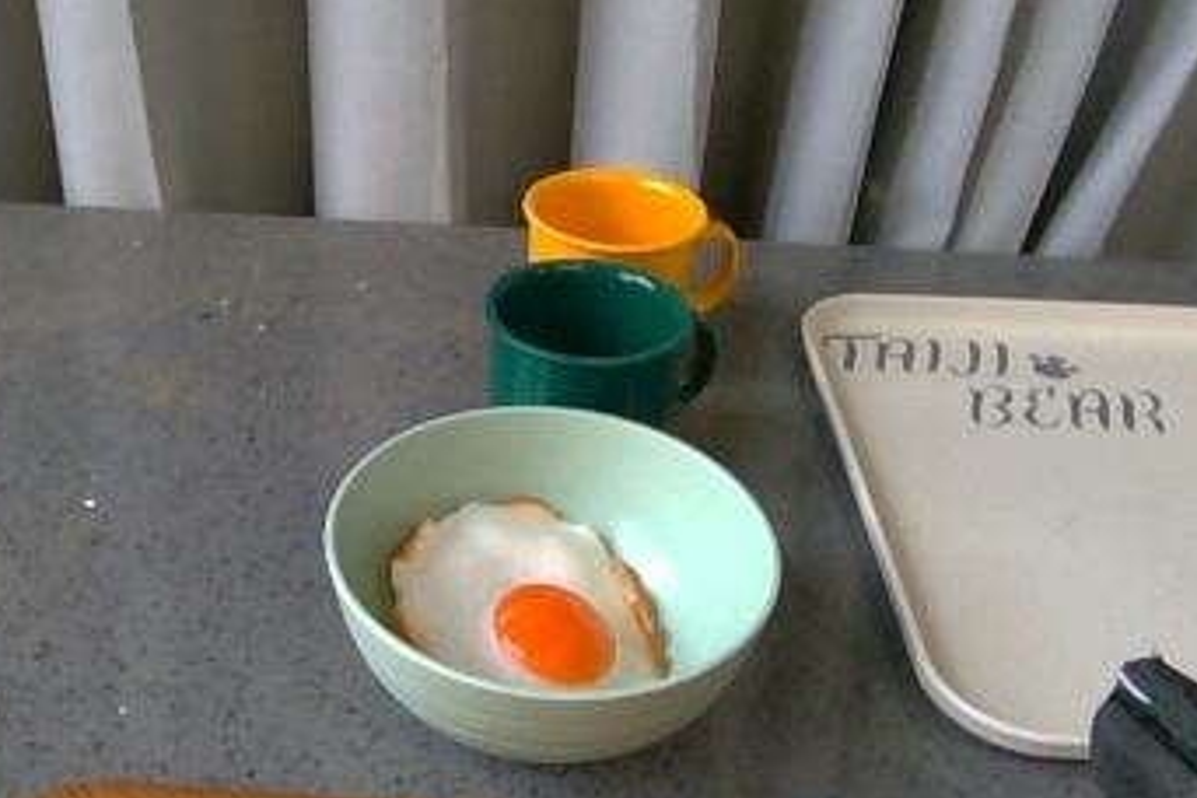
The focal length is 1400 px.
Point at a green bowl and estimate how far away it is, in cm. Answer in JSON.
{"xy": [691, 530], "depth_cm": 43.1}
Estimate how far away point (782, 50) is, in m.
0.665
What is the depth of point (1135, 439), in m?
0.537
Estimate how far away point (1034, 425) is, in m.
0.546
